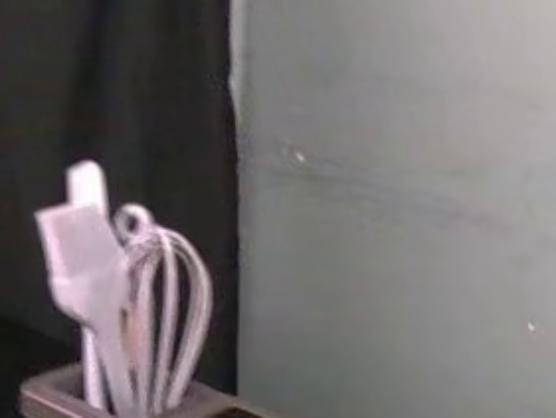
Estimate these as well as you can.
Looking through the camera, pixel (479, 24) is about 801mm away.
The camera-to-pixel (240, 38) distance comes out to 1001mm.
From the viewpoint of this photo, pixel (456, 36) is 820mm away.
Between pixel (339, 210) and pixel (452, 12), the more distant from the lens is pixel (339, 210).
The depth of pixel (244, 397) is 1101mm.
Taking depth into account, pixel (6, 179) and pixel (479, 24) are 553mm apart.
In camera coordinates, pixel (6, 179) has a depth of 926mm.
